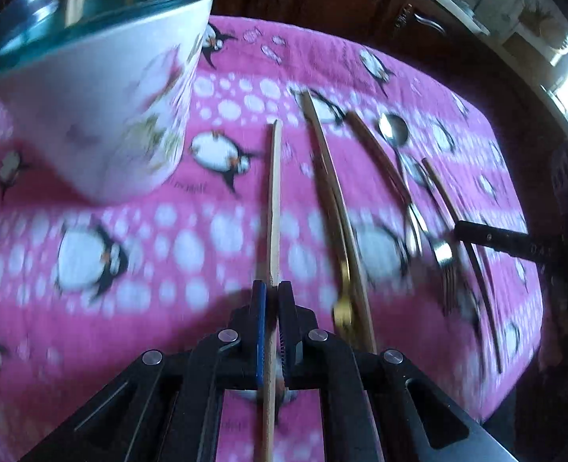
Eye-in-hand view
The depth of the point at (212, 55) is 17.8 centimetres.
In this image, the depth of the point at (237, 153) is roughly 16.3 centimetres.
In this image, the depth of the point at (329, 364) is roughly 6.3 centimetres.
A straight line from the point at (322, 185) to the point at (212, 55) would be 16.0 centimetres long.
